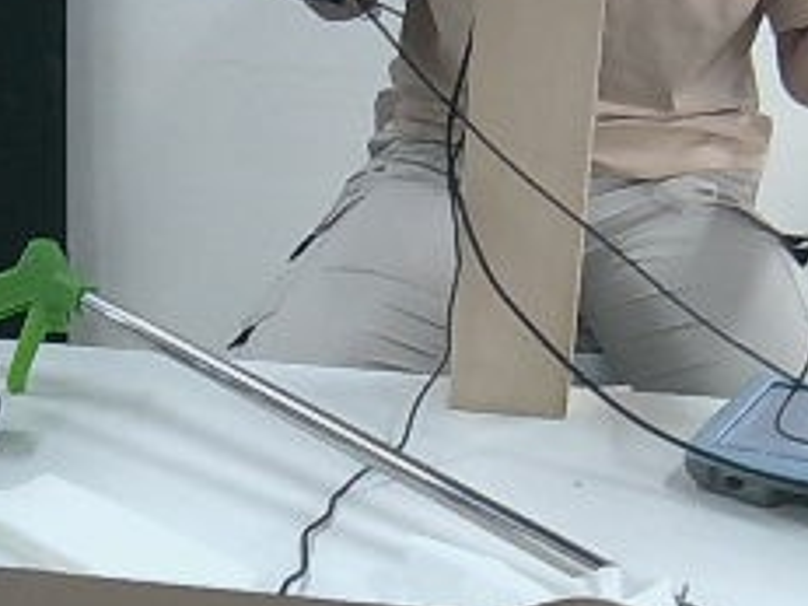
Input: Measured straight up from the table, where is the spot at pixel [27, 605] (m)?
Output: roughly 0.000 meters
